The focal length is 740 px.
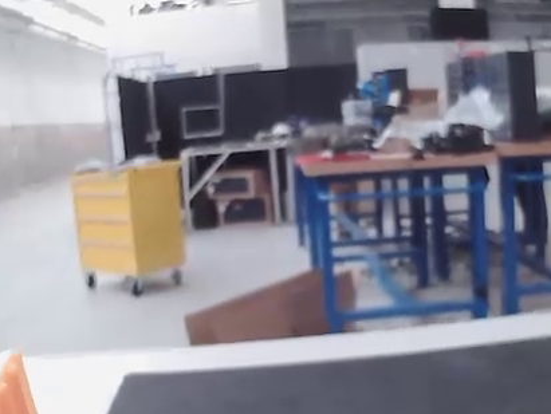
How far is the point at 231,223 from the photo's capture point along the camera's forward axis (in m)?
8.038

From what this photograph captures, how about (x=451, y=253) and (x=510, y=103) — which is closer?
(x=510, y=103)

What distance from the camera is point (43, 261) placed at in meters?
6.663

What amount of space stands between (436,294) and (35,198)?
6242 millimetres

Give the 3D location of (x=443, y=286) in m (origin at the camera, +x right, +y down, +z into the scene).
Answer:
(1.056, 0.495, 4.573)

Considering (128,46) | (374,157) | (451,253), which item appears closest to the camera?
(374,157)

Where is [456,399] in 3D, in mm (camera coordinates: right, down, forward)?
(209, 223, 815)

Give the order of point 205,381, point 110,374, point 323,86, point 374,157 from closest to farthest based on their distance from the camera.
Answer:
point 205,381 → point 110,374 → point 374,157 → point 323,86

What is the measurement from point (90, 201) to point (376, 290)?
2.447m

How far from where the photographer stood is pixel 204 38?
349.46 inches

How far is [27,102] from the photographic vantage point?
8.980 meters

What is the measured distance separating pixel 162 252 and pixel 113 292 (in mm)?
480

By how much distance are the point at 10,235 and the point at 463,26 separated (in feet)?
19.075

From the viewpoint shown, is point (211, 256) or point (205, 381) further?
point (211, 256)

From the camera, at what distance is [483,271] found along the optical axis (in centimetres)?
328.1

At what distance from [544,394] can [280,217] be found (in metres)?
7.178

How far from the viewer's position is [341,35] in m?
7.800

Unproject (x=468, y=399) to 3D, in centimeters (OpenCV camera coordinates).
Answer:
(22.3, 22.2, 81.2)

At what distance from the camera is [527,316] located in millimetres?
1130

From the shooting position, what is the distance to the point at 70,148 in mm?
9682

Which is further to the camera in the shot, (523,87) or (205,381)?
(523,87)

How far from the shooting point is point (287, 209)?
7921 millimetres

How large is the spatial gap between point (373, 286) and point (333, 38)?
4363mm
